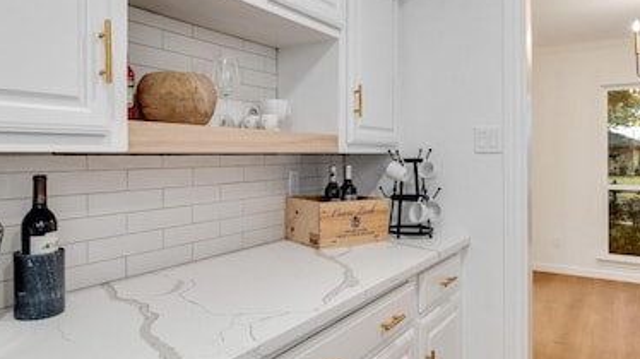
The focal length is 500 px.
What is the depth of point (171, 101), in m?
1.343
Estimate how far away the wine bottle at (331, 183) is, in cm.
206.1
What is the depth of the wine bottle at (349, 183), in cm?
208.8
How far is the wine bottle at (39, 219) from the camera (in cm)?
112.2
